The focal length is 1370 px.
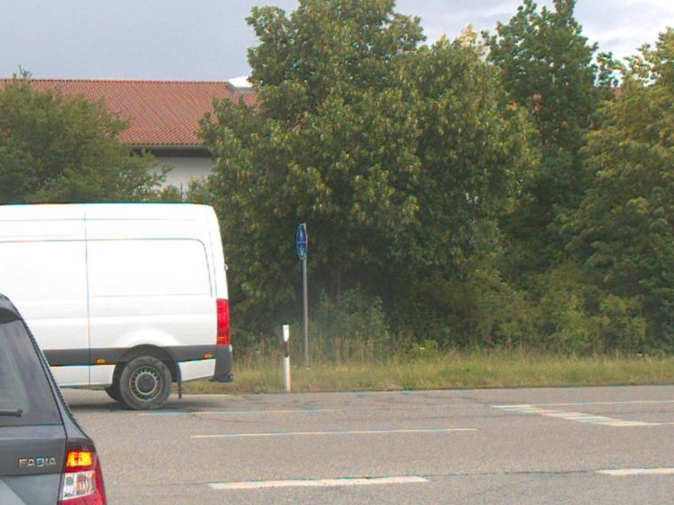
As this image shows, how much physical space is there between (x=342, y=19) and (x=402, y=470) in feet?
71.5

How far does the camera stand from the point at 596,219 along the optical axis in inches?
1490

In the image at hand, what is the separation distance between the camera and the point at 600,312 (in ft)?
111

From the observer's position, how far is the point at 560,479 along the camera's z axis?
10.4m

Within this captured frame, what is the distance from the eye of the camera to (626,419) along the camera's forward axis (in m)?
15.8

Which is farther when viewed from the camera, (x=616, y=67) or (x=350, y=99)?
(x=616, y=67)

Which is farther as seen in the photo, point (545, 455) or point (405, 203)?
point (405, 203)

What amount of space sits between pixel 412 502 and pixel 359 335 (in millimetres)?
21224

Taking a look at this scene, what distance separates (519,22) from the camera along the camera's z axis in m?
40.8

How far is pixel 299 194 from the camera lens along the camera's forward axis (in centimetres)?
2916

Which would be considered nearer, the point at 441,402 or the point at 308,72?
the point at 441,402

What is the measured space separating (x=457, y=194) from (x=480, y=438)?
17859mm

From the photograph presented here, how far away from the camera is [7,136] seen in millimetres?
35651

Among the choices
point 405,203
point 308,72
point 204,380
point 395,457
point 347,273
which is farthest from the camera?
point 347,273

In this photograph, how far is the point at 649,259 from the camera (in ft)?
107

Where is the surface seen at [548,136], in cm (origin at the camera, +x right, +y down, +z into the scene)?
(590, -313, 3953)

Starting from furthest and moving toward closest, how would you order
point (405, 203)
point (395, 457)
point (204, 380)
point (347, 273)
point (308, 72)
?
point (347, 273) > point (308, 72) > point (405, 203) > point (204, 380) > point (395, 457)

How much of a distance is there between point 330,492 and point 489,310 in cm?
2547

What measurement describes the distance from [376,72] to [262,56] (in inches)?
111

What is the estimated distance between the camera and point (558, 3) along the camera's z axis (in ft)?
135

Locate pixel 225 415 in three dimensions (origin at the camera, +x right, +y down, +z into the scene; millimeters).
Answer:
(-1353, 1904, 16607)

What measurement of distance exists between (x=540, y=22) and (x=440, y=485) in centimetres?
3326

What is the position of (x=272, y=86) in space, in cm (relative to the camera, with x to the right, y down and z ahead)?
(-155, -379, 3278)
